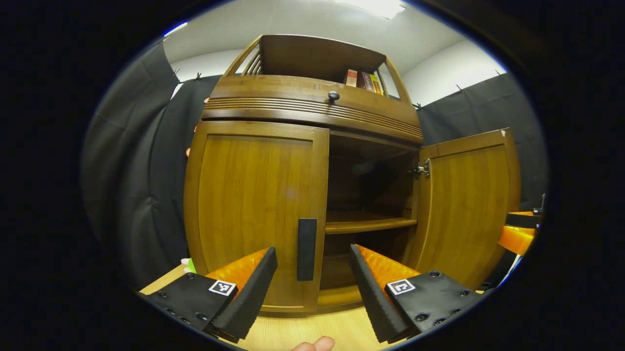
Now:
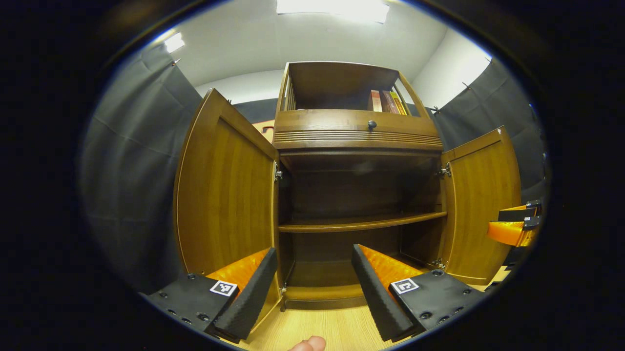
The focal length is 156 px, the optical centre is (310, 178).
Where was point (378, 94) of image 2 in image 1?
[355, 74]
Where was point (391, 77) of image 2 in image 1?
[376, 60]
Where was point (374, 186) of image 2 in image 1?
[332, 177]
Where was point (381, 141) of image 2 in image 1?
[343, 118]
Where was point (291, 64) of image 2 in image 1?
[264, 36]
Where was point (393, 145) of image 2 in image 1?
[359, 125]
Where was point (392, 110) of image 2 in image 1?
[367, 91]
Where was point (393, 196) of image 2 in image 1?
[354, 191]
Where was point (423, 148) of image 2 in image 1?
[398, 137]
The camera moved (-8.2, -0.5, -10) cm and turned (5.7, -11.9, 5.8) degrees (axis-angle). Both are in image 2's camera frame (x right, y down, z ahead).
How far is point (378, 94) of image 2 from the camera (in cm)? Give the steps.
Match in image 1: (355, 74)
Lens distortion: too large to triangulate
Estimated depth ≈ 61.7 cm
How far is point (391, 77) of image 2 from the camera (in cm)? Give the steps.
Match in image 1: (376, 60)
Lens distortion: too large to triangulate
Estimated depth ≈ 58.5 cm
